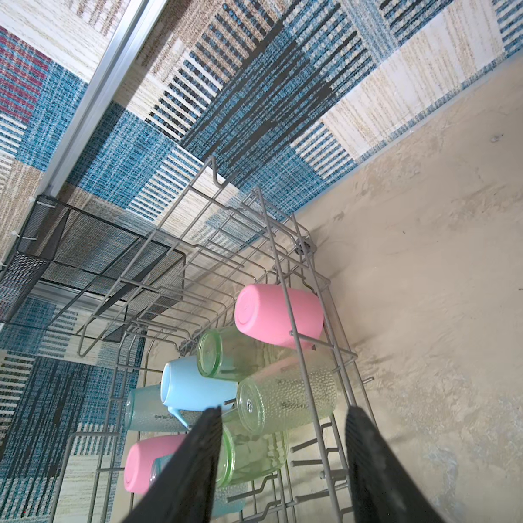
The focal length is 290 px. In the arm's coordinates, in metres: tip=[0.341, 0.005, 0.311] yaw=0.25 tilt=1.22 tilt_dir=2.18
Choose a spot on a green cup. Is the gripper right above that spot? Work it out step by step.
Green cup: at (251, 456)
Going straight down, the gripper lands at: (501, 455)
Error right in the image ~ -0.222 m
Error up in the image ~ 0.005 m
Image right, in the arm's axes = (cos(yaw), sin(yaw)) = (cos(0.25), sin(0.25)) = (0.969, 0.247)
Image up, in the arm's axes = (-sin(yaw), cos(yaw)) = (-0.247, 0.969)
Move = error right * image right + error up * image up = -0.222 * (0.969, 0.247) + 0.005 * (-0.247, 0.969) = (-0.216, -0.050) m
Goal = tip + move = (0.341, 0.005) + (-0.216, -0.050) = (0.125, -0.045) m
Distance to move = sqrt((-0.216)**2 + (-0.050)**2) = 0.222 m
Lined up (within 0.02 m)? 0.222 >= 0.02, so no
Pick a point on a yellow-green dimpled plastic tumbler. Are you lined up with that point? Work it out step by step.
Yellow-green dimpled plastic tumbler: at (272, 405)
Going straight down, the gripper lands at: (501, 455)
Error right in the image ~ -0.161 m
Error up in the image ~ 0.043 m
Image right, in the arm's axes = (cos(yaw), sin(yaw)) = (cos(0.25), sin(0.25)) = (0.969, 0.247)
Image up, in the arm's axes = (-sin(yaw), cos(yaw)) = (-0.247, 0.969)
Move = error right * image right + error up * image up = -0.161 * (0.969, 0.247) + 0.043 * (-0.247, 0.969) = (-0.167, 0.002) m
Goal = tip + move = (0.341, 0.005) + (-0.167, 0.002) = (0.174, 0.007) m
Distance to move = sqrt((-0.167)**2 + 0.002**2) = 0.167 m
Lined up (within 0.02 m)? 0.167 >= 0.02, so no
